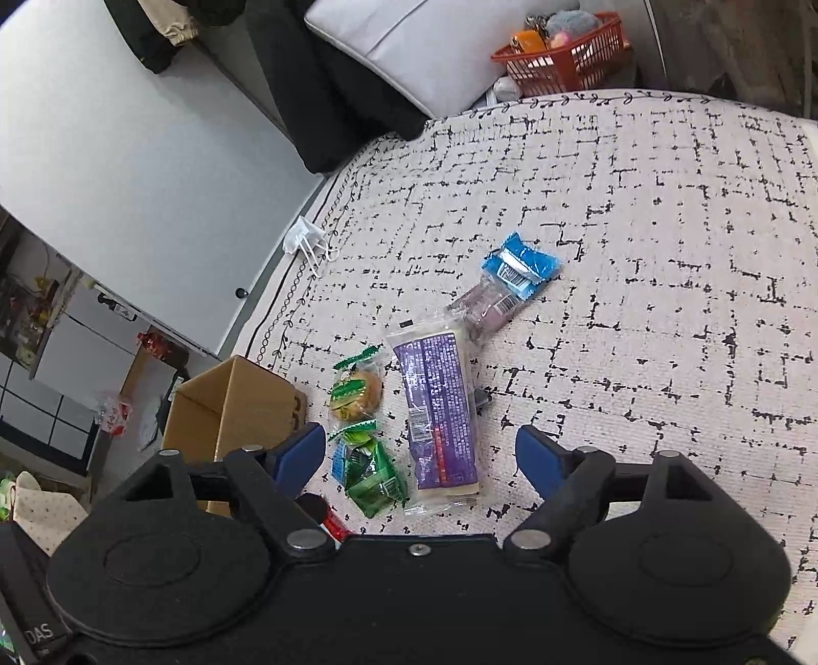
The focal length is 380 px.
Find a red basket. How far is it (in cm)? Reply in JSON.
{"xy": [567, 51], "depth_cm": 32.7}
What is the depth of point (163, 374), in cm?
171.7
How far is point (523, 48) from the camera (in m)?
0.395
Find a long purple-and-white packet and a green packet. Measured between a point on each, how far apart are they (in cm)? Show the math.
Long purple-and-white packet: pixel (439, 408), depth ≈ 23.7 cm
Green packet: pixel (372, 479), depth ≈ 25.8 cm
Difference in the image plane ≈ 7.2 cm
Depth difference = 25.8 − 23.7 = 2.1 cm
Straight-line distance = √(difference in the image plane² + depth difference²) = √(7.2² + 2.1²) = 7.5 cm
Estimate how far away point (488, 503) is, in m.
0.231
